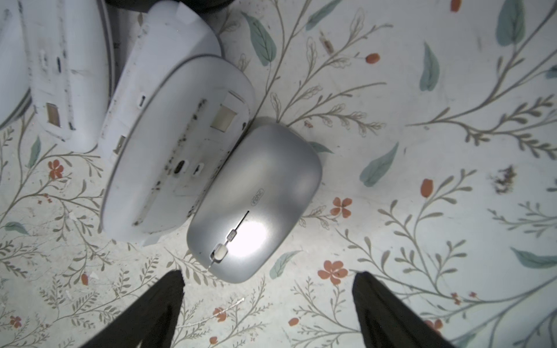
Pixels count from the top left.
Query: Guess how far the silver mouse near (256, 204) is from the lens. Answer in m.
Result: 0.123 m
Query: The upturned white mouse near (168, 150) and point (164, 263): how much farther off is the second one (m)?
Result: 0.069 m
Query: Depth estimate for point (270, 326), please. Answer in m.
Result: 0.158 m
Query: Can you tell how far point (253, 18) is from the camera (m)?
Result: 0.128 m
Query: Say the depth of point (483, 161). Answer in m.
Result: 0.121 m
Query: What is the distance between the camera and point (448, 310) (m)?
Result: 0.137 m
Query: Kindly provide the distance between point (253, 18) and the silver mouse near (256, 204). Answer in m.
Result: 0.113 m
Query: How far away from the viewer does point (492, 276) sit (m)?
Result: 0.130 m
